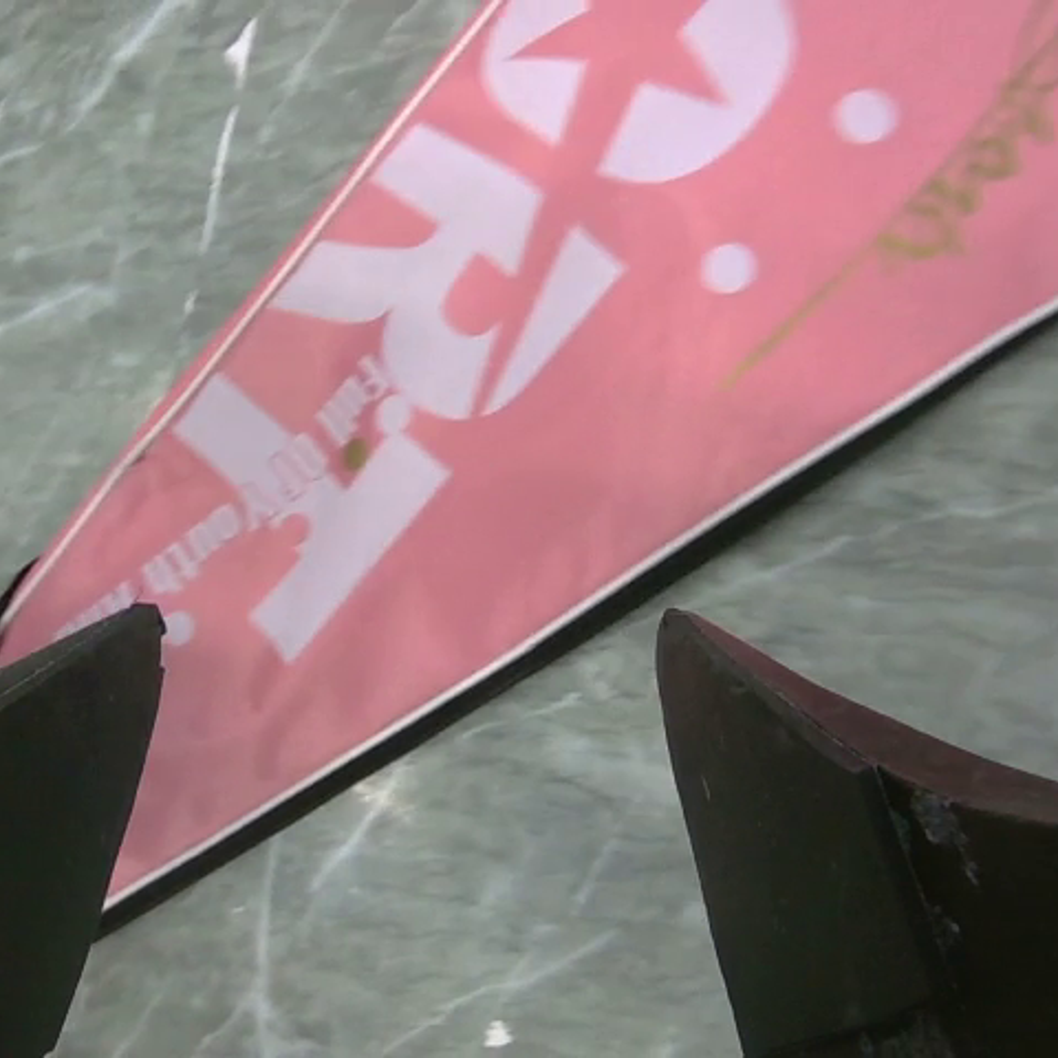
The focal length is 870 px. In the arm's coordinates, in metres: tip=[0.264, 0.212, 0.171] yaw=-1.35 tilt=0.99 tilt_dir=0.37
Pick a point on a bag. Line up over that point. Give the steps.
Bag: at (596, 331)
Spot straight below the gripper: (515, 622)
Error right in the picture: about 0.027 m
Error up in the picture: about 0.092 m
Picture right, in the arm's axes = (cos(yaw), sin(yaw)) = (cos(-1.35), sin(-1.35)) = (0.219, -0.976)
Picture up, in the arm's axes = (-sin(yaw), cos(yaw)) = (0.976, 0.219)
Move = error right * picture right + error up * picture up = 0.027 * (0.219, -0.976) + 0.092 * (0.976, 0.219) = (0.096, -0.006) m
New position = tip + move = (0.264, 0.212) + (0.096, -0.006) = (0.360, 0.206) m
Distance to move = sqrt(0.096^2 + (-0.006)^2) = 0.096 m
Lined up to begin with (within 0.02 m)? 0.096 >= 0.02, so no
